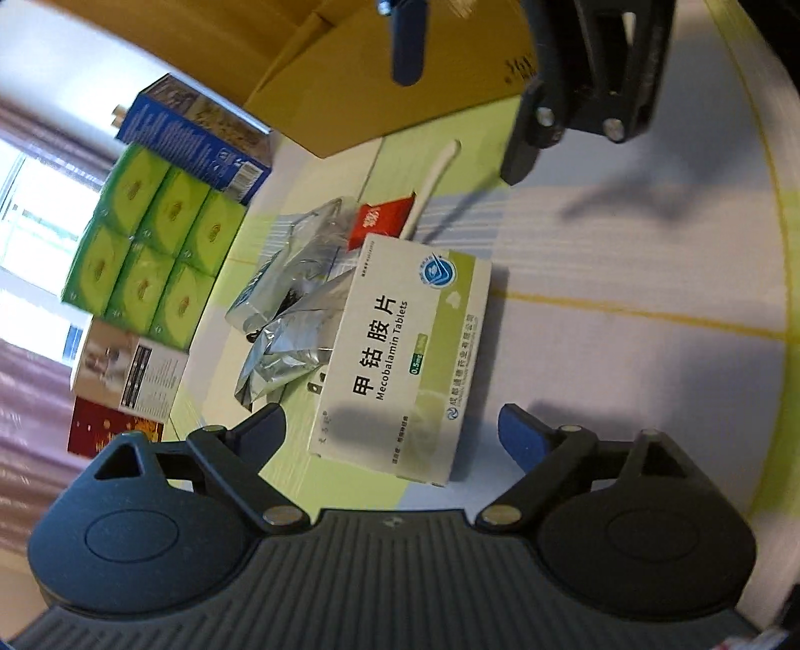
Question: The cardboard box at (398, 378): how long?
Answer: 0.114 m

